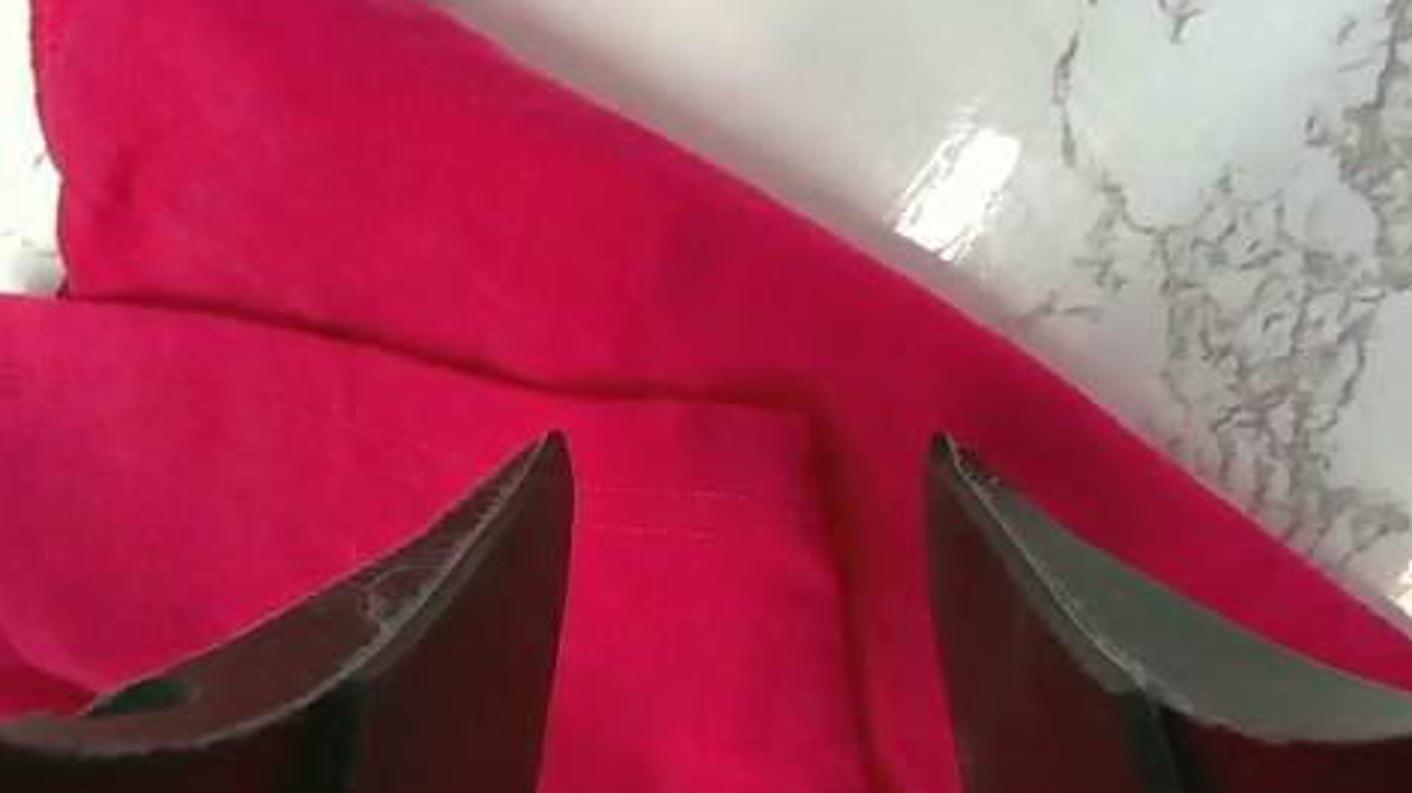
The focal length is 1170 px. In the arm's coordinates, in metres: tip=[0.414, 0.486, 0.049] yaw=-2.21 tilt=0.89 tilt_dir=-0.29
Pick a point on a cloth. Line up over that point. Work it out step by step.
Cloth: at (366, 255)
Spot straight below the gripper: (789, 454)
Offset right in the picture: about -0.069 m
Offset up in the picture: about 0.028 m
Picture right, in the arm's axes = (cos(yaw), sin(yaw)) = (cos(-2.21), sin(-2.21)) = (-0.597, -0.803)
Picture up, in the arm's axes = (-sin(yaw), cos(yaw)) = (0.803, -0.597)
Move = offset right * picture right + offset up * picture up = -0.069 * (-0.597, -0.803) + 0.028 * (0.803, -0.597) = (0.064, 0.039) m
Target = tip + move = (0.414, 0.486) + (0.064, 0.039) = (0.478, 0.525) m
Distance to move = sqrt(0.064^2 + 0.039^2) = 0.075 m
Lined up already (within 0.02 m)? 0.075 >= 0.02, so no
